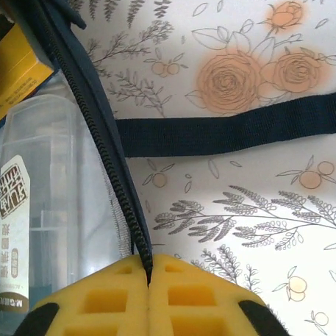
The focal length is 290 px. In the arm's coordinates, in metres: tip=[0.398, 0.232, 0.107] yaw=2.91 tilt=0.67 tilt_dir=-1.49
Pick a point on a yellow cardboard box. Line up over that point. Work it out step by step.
Yellow cardboard box: at (2, 78)
Where the gripper would land: (180, 243)
Error right in the picture ≈ -0.095 m
Error up in the picture ≈ 0.098 m
Picture right, in the arm's axes = (cos(yaw), sin(yaw)) = (cos(2.91), sin(2.91)) = (-0.973, 0.230)
Picture up, in the arm's axes = (-sin(yaw), cos(yaw)) = (-0.230, -0.973)
Move = error right * picture right + error up * picture up = -0.095 * (-0.973, 0.230) + 0.098 * (-0.230, -0.973) = (0.070, -0.117) m
New position = tip + move = (0.398, 0.232) + (0.070, -0.117) = (0.468, 0.115) m
Distance to move = sqrt(0.070^2 + (-0.117)^2) = 0.136 m
Lined up already (within 0.02 m)? 0.136 >= 0.02, so no
